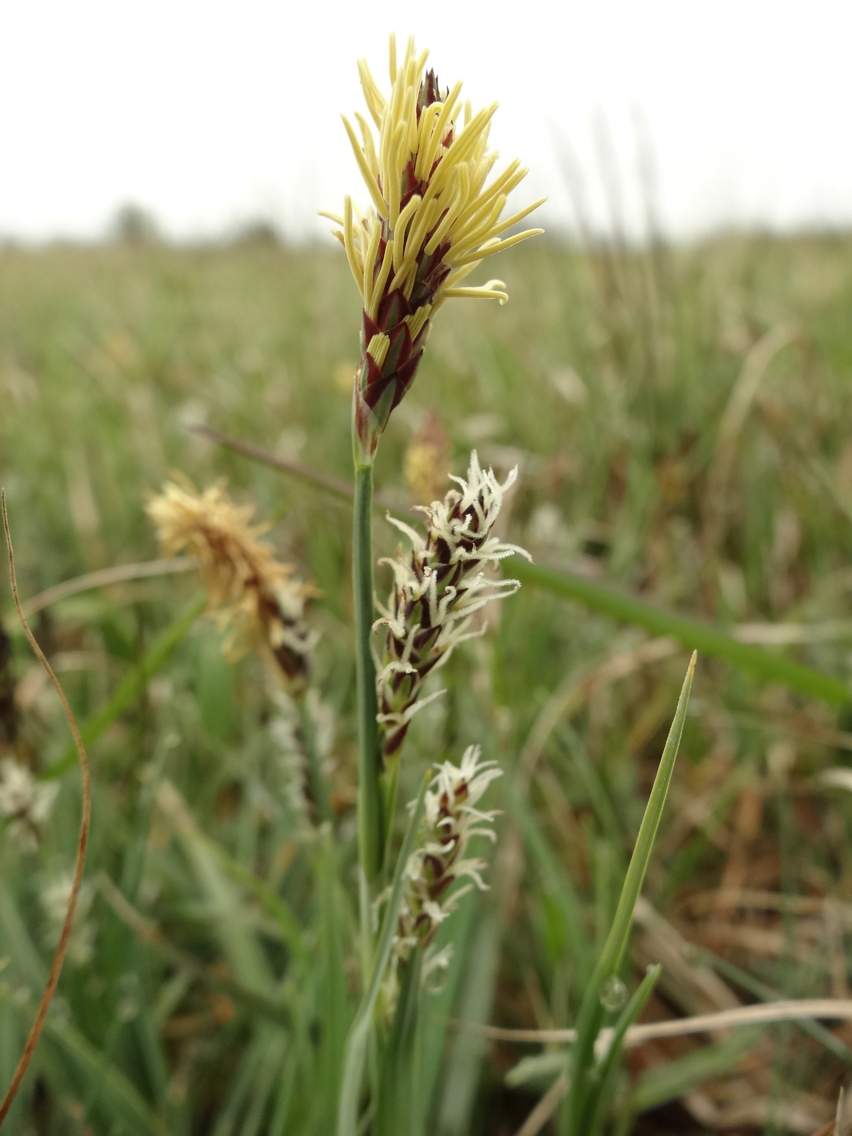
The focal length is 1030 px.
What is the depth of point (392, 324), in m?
0.051
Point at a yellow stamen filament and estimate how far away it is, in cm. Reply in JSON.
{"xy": [365, 169], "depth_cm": 5.2}
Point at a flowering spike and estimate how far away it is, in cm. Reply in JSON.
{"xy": [418, 221], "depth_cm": 5.0}
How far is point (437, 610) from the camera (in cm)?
5.3
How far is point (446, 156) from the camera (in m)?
0.050
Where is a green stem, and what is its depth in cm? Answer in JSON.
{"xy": [366, 684], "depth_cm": 5.5}
